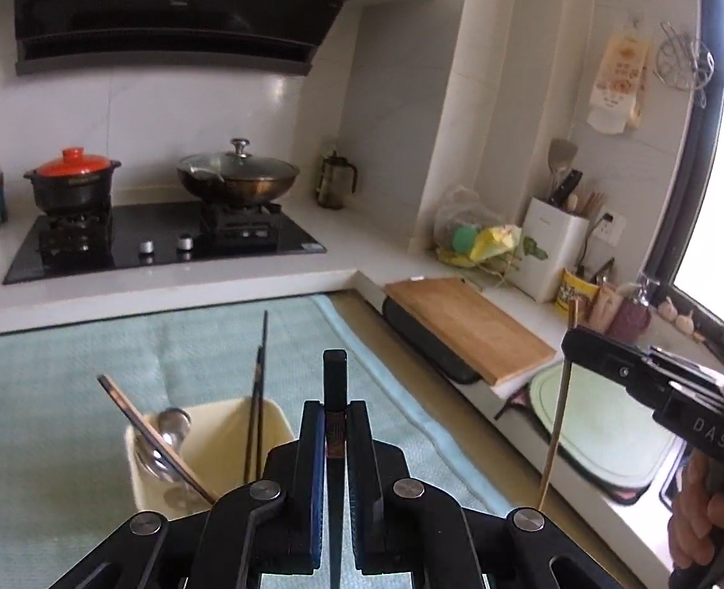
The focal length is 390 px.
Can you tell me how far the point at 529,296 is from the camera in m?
0.995

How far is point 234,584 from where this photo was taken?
48 mm

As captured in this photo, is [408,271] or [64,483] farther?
[408,271]

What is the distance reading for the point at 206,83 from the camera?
0.998 m

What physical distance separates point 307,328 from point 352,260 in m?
0.250

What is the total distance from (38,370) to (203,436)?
1.212ft

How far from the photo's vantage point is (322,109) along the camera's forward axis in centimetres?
125.0

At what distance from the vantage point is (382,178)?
115.0cm

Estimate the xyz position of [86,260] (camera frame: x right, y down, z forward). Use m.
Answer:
(-0.588, -0.081, 0.680)

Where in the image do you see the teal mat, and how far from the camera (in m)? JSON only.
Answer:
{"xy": [21, 464], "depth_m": 0.319}

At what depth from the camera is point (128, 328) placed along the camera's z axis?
613 millimetres

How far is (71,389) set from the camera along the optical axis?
18.06 inches

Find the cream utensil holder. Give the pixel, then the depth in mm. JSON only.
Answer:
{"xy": [146, 477], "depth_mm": 314}

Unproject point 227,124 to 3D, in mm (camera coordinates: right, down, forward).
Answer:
(-418, -549, 1107)

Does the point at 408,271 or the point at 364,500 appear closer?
the point at 364,500

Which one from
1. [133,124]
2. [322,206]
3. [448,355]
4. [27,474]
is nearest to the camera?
[27,474]

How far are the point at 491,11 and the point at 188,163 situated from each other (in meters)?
0.921

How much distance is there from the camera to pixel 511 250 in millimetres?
959

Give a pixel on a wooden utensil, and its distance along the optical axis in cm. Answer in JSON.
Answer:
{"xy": [146, 433], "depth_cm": 32.2}

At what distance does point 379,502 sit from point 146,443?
13.43 inches

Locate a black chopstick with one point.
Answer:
(335,559)
